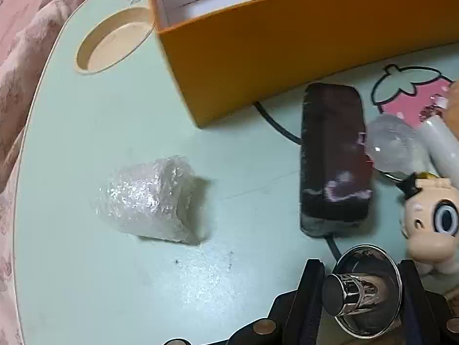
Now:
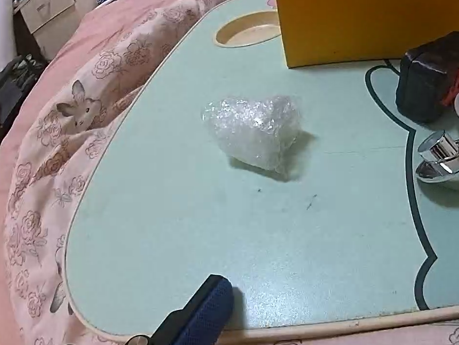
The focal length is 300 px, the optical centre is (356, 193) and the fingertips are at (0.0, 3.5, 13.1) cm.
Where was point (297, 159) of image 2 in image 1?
[201, 213]
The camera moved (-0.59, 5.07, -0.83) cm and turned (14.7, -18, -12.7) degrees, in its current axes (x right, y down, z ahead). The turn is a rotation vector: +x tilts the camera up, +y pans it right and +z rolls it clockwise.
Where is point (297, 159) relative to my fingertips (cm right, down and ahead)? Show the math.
Match in image 1: (201, 213)
Lens distortion: noticeable, but triangulation still works here
Corrected for the turn = (201, 213) rotated by (-14.7, 18, 12.7) degrees = (294, 264)
Shift in y = 264 − 159 = 105 px
Pixels from centre = 264 − 193 = 71 px
Depth = (focal length × move down − pixels from centre × move ahead) / shift = (300 × 5.07 − 71 × (-0.83)) / 105 = (1521 − (-58.93)) / 105 = 1579.93 / 105 = 15.0 cm
Right of the camera = (x − centre x) × depth / focal length = (297 − 356) × 15.0 / 300 = -3.0 cm
Down from the camera = (y − centre y) × depth / focal length = (159 − 193) × 15.0 / 300 = -1.7 cm
From the fingertips = (right, down, depth) − fingertips = (-3.0, -1.7, 15.0) − (0.0, 3.5, 13.1) = (-3.0, -5.2, 1.9) cm
If I closed now, would that point be between the fingertips? no
